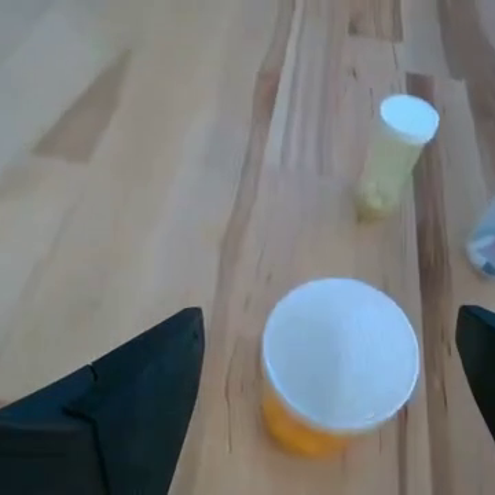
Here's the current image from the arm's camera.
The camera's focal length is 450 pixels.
Q: If the camera had to dodge the yellowish bottle seen at (x=406, y=128), which way should it dodge, left or right?
A: Left.
Q: With pixel x increasing to the right, is the image centre's x minus the yellowish bottle seen at (x=406, y=128)'s x-coordinate positive or negative?
A: Negative.
